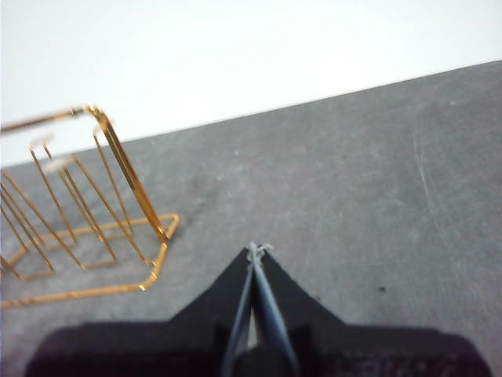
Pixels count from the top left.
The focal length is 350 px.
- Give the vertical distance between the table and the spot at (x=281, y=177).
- Measured up from the table, the spot at (x=281, y=177) is at 0.0 inches.
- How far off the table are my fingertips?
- To bring its tips level with the table, the hand must descend 5.9 inches.
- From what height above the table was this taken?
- The camera is 9.3 inches above the table.
